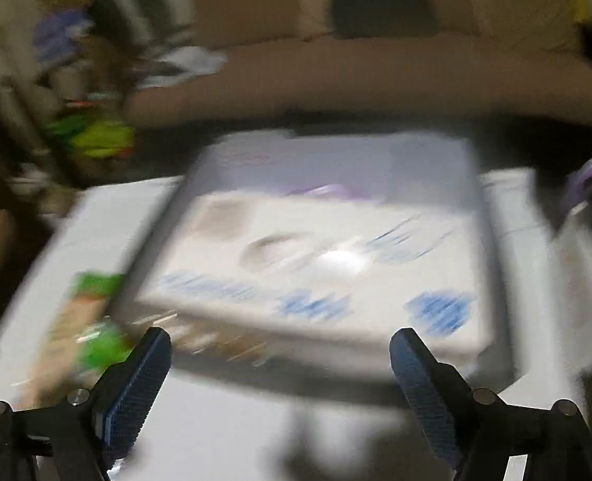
Depth reading at pixel (x=221, y=103)? Measure in millimetres. Answer: 901
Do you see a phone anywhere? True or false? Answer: false
Find a green package and give the pixel. (Use 'none' if it's out of view.) Answer: (x=93, y=332)
For this image, determine the depth of the container located at (x=340, y=162). Measure in millimetres. (Use 'none' if it's out of view.) Answer: 402
